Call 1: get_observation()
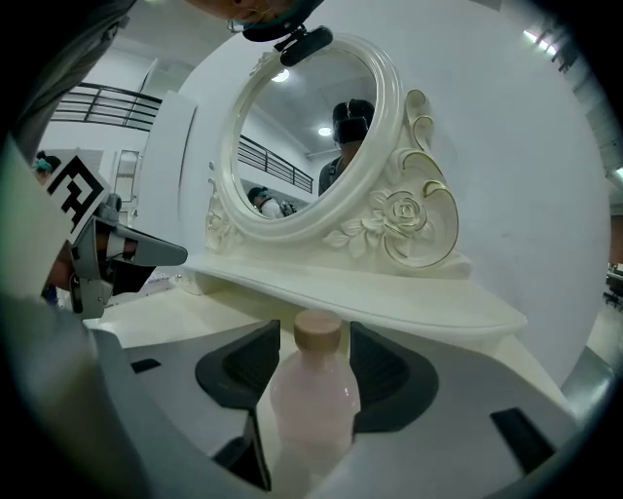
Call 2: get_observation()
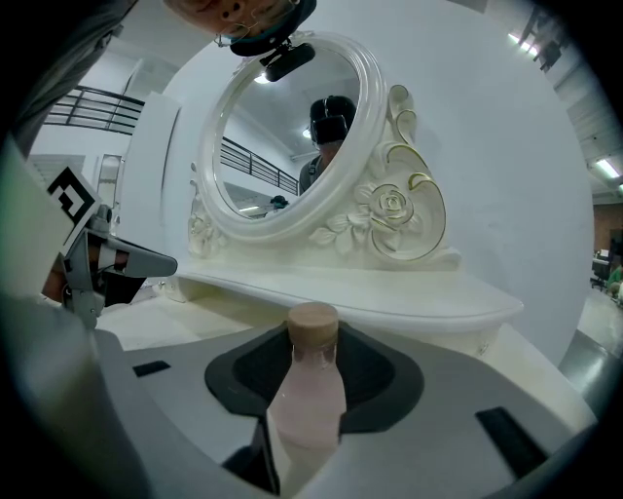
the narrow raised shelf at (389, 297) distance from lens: 13 cm
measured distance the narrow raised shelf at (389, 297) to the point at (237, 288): 18 cm
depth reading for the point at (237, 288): 17 cm
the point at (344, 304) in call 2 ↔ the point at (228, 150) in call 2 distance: 475 cm
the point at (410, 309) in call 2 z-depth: 11 cm
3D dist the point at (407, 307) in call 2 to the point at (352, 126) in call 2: 27 cm
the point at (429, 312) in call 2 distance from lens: 10 cm
